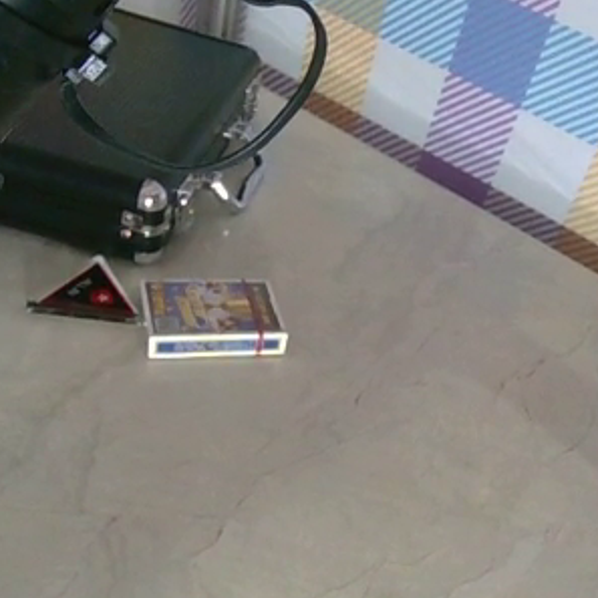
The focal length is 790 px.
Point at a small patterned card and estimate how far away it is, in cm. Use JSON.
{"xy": [216, 317], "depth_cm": 51.4}
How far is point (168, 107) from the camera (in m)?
0.612
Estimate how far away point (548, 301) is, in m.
0.673
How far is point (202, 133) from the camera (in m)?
0.606
